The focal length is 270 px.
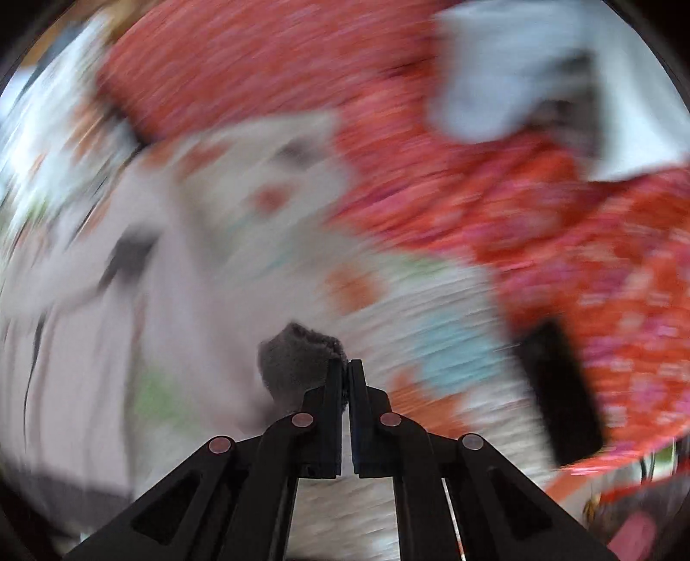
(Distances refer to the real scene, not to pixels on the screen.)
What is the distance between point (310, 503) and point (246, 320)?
0.18m

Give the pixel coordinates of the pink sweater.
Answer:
(108, 311)

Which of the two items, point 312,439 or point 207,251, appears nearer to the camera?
point 312,439

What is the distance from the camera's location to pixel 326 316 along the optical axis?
10.38 inches

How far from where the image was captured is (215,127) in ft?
1.42

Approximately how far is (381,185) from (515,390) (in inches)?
12.41

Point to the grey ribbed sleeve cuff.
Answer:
(298, 358)

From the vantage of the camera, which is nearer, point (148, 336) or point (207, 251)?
point (148, 336)

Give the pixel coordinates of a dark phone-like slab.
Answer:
(556, 388)

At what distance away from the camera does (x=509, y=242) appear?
10.52 inches

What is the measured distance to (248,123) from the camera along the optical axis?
0.44 metres

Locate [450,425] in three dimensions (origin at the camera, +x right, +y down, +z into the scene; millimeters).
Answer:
(105, 121, 218)

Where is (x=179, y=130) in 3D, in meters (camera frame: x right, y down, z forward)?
(-0.366, -0.379, 0.431)

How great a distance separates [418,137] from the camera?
0.36 metres

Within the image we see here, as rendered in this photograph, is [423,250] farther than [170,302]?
Yes

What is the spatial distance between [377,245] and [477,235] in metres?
0.13

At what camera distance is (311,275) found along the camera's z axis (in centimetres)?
28.7

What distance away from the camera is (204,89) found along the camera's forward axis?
1.201 ft

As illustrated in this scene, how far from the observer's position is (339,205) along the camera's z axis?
1.135 feet
